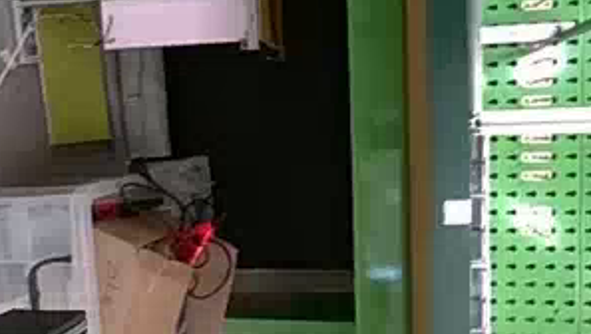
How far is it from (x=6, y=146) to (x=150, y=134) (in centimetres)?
36.8

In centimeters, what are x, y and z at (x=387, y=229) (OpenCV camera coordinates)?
(9.7, 6.6, 45.9)

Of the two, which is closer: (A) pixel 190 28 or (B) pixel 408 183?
(B) pixel 408 183

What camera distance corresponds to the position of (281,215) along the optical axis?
1273 mm

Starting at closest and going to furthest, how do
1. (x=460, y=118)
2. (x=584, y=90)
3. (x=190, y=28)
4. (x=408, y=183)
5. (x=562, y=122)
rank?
(x=460, y=118) < (x=562, y=122) < (x=408, y=183) < (x=190, y=28) < (x=584, y=90)

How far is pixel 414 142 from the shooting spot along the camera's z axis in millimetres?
400

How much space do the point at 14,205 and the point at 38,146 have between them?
309mm

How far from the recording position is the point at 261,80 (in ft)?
4.058

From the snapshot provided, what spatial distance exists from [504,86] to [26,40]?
117.0cm

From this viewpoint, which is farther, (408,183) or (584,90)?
(584,90)

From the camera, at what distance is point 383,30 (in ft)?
1.447

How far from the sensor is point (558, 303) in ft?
3.814

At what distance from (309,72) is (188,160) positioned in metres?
0.419

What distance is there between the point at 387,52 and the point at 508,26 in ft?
2.682

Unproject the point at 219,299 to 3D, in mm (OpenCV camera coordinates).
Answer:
(-151, 264, 863)

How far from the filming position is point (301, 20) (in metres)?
1.207

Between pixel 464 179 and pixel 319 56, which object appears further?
pixel 319 56

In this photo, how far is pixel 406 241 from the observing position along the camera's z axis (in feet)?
1.501

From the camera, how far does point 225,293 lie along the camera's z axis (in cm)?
85.9

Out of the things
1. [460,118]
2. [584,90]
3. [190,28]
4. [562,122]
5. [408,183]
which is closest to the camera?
[460,118]

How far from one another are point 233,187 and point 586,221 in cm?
96.9

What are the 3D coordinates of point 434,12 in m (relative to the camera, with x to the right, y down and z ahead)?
(0.104, -0.116, 0.318)

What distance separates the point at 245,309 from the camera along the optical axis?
4.217ft
